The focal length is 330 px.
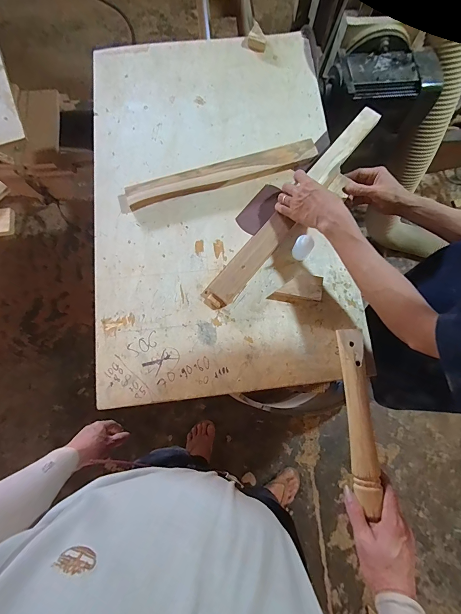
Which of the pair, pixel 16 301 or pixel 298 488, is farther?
pixel 16 301

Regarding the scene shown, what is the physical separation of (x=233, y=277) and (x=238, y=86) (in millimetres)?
485

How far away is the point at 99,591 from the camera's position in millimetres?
233

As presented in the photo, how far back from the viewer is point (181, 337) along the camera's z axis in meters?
0.606

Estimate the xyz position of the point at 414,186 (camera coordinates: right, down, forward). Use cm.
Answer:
(66.2, -43.5, 117.1)

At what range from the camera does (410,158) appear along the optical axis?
43.02 inches

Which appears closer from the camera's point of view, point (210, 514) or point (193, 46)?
point (210, 514)

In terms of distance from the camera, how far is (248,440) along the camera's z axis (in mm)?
1422

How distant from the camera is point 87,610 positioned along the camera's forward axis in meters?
0.216

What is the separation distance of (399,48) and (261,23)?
1.859m

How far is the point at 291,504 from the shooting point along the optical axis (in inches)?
53.92

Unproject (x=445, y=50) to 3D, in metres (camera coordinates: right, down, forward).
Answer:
(0.589, -0.702, 0.891)

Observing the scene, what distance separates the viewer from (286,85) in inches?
30.15

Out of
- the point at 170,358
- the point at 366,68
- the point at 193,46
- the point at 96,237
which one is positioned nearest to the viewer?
the point at 170,358

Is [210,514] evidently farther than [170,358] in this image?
No

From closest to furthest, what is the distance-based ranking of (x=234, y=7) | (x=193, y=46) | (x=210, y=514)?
(x=210, y=514) → (x=193, y=46) → (x=234, y=7)

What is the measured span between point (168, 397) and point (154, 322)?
14.1 centimetres

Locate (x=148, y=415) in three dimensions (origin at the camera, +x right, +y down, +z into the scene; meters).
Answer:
(-0.366, 0.484, 1.450)

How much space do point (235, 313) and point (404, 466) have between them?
1306 millimetres

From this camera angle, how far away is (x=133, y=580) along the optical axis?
251mm

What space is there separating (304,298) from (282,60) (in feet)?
1.961

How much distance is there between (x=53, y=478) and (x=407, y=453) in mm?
1467

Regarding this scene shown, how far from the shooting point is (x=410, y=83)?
2.782 ft
